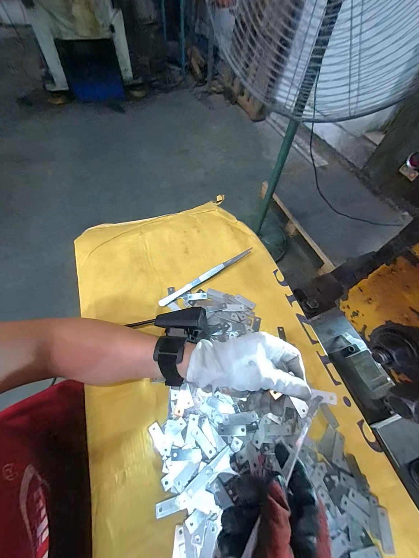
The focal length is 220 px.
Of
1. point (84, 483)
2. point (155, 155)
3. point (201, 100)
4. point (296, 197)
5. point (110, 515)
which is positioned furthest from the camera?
point (201, 100)

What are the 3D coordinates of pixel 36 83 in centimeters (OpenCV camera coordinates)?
(-124.7, -141.1, 152.7)

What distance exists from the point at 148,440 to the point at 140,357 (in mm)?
104

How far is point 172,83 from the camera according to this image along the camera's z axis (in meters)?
1.834

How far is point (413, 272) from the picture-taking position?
0.145m

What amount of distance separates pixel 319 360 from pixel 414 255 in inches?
9.08

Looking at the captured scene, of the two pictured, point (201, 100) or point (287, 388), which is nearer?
point (287, 388)

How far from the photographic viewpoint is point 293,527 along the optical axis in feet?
0.612

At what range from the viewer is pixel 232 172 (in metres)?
1.623

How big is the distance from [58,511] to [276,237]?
1.297m

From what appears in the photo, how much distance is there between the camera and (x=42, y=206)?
1.501 m

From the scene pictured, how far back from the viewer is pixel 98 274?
1.253ft

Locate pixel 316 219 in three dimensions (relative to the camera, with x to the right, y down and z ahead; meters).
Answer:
(0.607, -0.342, 1.241)

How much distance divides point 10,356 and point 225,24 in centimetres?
236.6

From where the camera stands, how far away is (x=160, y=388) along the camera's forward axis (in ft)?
0.977

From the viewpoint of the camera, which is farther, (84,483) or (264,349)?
(84,483)

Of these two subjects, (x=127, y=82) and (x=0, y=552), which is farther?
(x=127, y=82)

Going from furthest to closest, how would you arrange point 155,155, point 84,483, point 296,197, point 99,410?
point 155,155
point 296,197
point 84,483
point 99,410

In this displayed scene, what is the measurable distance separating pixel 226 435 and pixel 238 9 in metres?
2.086

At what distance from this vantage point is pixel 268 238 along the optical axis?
131.3 cm

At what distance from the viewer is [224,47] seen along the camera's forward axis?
1739 millimetres

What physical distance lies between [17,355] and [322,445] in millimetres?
377

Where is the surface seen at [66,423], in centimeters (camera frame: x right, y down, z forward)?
(-25.2, 25.3, 38.1)
